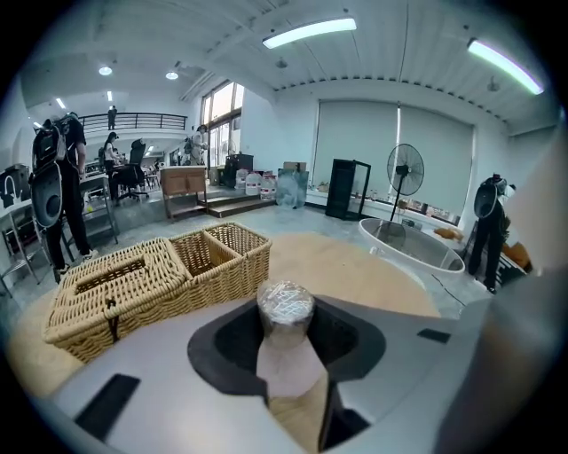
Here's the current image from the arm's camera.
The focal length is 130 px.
> How distant is pixel (251, 117) from pixel (284, 121)?
(A) 2.2 m (B) 0.4 m (C) 1.3 m (D) 0.7 m
(C) 1.3 m
> How distant is pixel (316, 106) from pixel (355, 116)?
(A) 0.6 m (B) 0.4 m (C) 0.3 m (D) 0.9 m
(D) 0.9 m
> How distant is pixel (326, 176) from pixel (195, 152)?
(A) 6.1 m (B) 3.2 m (C) 11.9 m
(B) 3.2 m
> How far is pixel (326, 176) from where the picture was taken?
(A) 2.0 m (B) 3.0 m
(B) 3.0 m
> Tell me the distance between the camera and pixel (251, 117).
(A) 0.8 m (B) 1.6 m (C) 3.3 m
(C) 3.3 m
